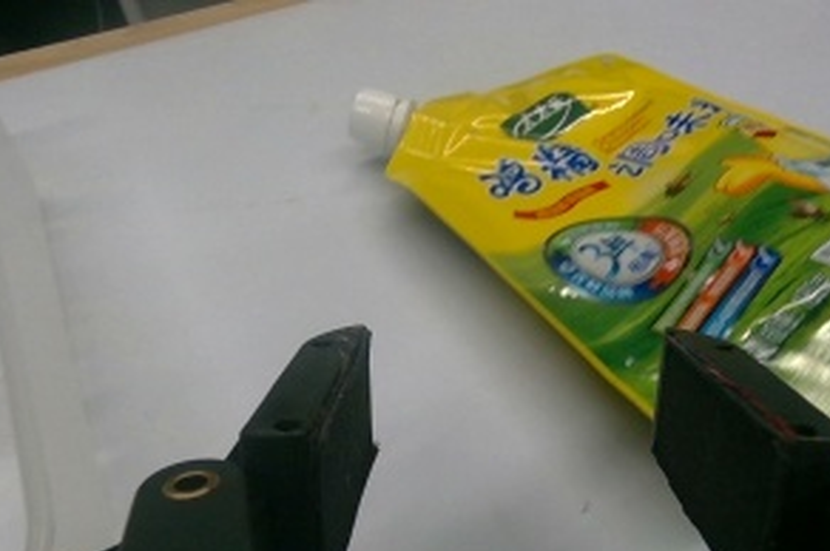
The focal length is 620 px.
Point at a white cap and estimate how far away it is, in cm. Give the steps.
Position in the image: (382, 112)
Edge pixels: (350, 113), (401, 130)
Size in the image = sqrt((401 - 350)^2 + (130 - 113)^2) = 54 px
True size ≈ 2.1 cm
Distance from the camera = focal length * true size / size in the image = 620 * 2.1 / 54 = 24.1 cm
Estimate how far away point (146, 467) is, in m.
0.154
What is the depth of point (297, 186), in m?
0.235
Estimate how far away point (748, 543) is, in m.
0.075
